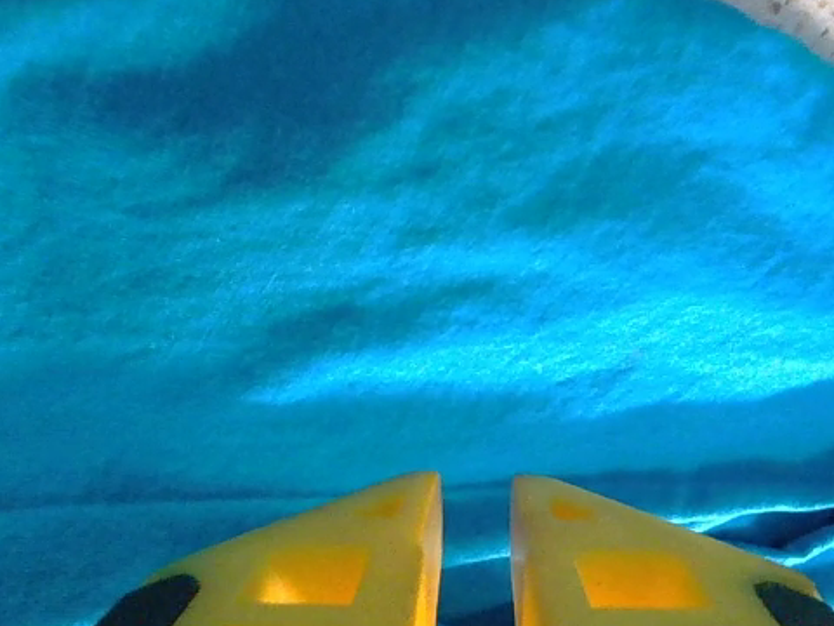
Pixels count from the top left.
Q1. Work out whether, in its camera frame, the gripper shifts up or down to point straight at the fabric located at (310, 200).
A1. Up.

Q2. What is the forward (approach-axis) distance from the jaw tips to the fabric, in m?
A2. Around 0.019 m.

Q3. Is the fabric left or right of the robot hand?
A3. Left.

